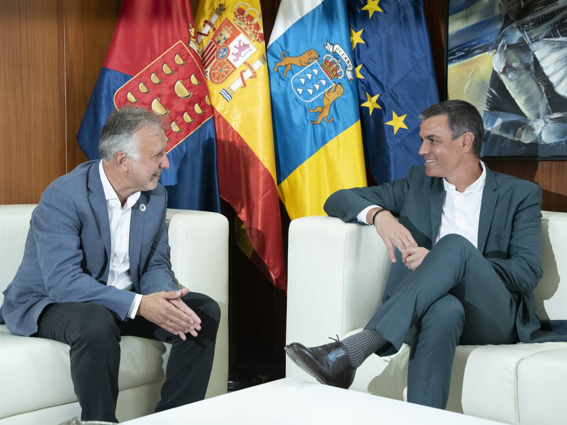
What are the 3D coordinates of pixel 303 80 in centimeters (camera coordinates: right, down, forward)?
(9, -61, 280)

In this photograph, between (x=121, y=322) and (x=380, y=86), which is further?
(x=380, y=86)

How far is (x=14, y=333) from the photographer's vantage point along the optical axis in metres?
1.82

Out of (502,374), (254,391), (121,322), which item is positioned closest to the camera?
(254,391)

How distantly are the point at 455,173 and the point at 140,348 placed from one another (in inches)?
48.9

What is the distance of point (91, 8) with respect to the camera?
2.74m

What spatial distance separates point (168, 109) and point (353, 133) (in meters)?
0.84

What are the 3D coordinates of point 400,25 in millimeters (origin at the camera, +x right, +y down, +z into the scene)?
(548, -873, 2824)

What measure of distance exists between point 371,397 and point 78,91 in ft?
6.81

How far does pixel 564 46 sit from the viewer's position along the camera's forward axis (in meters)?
2.39

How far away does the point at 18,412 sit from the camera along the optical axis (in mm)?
1649

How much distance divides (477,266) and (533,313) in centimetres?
34

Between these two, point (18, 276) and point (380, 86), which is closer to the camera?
point (18, 276)

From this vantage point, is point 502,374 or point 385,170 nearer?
point 502,374

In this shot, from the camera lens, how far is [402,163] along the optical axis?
279 centimetres

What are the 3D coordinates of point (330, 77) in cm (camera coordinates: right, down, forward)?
(22, -63, 280)

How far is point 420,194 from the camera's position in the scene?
2.20 metres

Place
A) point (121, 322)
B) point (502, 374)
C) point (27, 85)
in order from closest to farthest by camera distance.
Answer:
point (502, 374) < point (121, 322) < point (27, 85)

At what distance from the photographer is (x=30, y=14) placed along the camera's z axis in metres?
2.54

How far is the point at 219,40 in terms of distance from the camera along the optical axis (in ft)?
9.19

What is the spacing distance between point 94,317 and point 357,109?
1.63 metres

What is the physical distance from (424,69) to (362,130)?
0.42m

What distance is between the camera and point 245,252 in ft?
9.51
